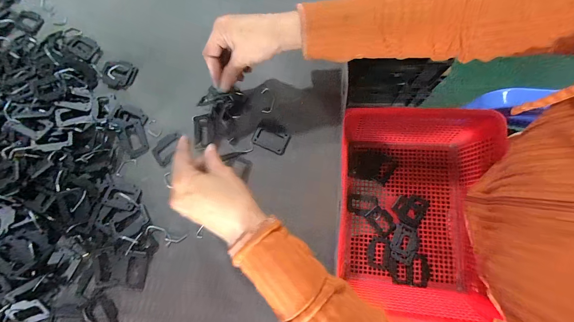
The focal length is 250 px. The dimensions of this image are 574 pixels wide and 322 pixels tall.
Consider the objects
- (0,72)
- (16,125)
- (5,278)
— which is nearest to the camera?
(5,278)

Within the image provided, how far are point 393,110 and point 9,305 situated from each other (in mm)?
621

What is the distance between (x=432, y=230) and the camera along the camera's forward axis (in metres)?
0.445

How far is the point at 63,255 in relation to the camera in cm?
36.5

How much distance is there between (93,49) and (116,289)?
1.275ft

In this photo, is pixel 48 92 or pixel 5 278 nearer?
pixel 5 278

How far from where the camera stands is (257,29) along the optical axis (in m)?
0.287

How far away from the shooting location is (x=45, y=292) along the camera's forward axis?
36.4 centimetres

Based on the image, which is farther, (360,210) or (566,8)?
(360,210)

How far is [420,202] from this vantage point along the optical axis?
45.5cm

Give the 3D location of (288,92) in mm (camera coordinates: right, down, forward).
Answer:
(2, -104, 384)

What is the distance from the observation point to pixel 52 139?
0.388 metres

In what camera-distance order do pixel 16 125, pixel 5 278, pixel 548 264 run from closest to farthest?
pixel 548 264
pixel 5 278
pixel 16 125

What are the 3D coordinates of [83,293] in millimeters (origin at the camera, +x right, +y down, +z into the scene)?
(-290, 189, 360)

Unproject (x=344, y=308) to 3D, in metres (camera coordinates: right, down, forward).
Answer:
(0.052, 0.133, 0.228)

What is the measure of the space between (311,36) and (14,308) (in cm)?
54.0

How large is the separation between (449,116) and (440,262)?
245 millimetres

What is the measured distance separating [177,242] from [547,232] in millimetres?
391

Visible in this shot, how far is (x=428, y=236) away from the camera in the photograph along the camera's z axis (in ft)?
1.453

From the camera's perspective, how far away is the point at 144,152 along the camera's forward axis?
1.282 ft

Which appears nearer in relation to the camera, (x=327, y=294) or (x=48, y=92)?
(x=327, y=294)

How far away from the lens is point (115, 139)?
1.299 feet

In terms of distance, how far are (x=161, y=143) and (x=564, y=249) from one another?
447mm
